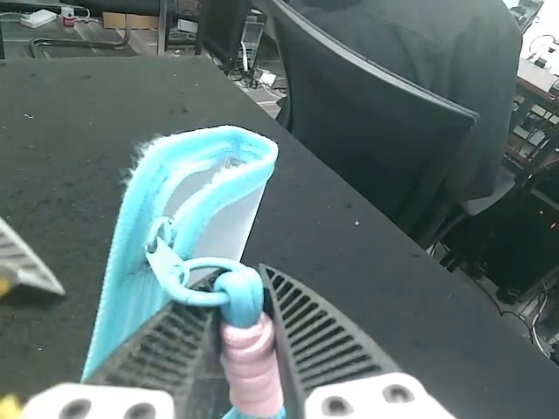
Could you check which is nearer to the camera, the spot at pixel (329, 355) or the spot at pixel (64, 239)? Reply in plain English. Closer: the spot at pixel (329, 355)
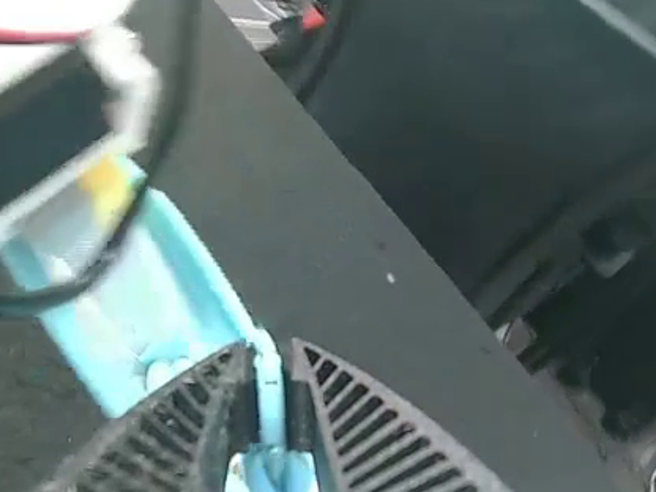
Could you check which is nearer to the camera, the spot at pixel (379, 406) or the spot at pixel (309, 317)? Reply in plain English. Closer: the spot at pixel (379, 406)
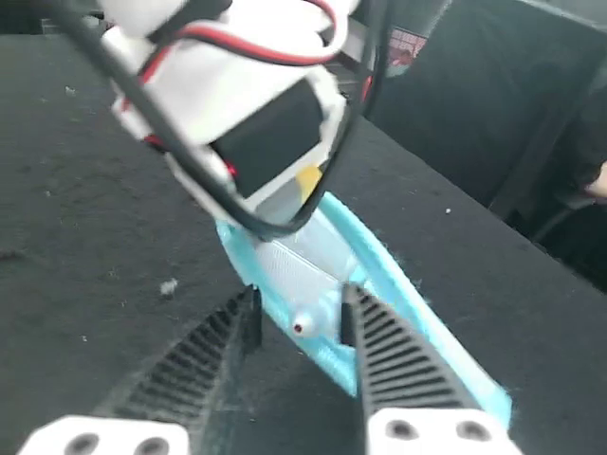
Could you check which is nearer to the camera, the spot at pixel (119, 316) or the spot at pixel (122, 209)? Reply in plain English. Closer: the spot at pixel (119, 316)
